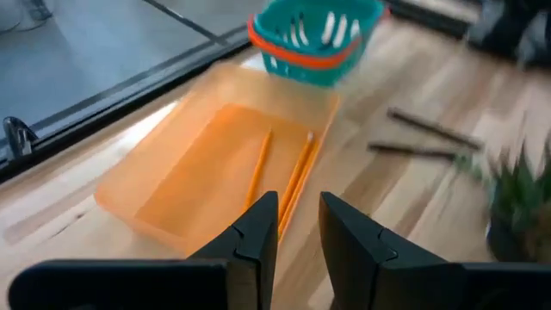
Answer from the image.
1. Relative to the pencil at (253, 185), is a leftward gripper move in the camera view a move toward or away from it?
Toward
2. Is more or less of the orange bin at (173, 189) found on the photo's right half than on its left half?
Less
